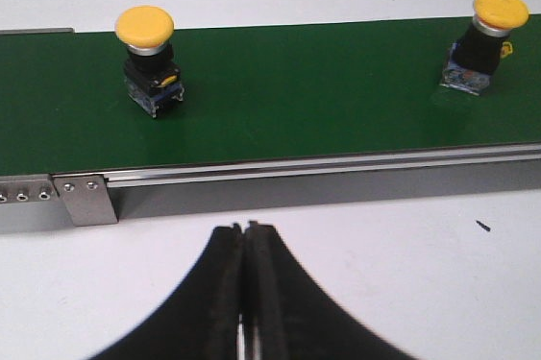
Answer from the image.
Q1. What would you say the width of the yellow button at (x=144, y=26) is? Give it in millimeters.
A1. 37 mm

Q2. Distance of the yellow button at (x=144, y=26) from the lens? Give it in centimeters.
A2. 30.7 cm

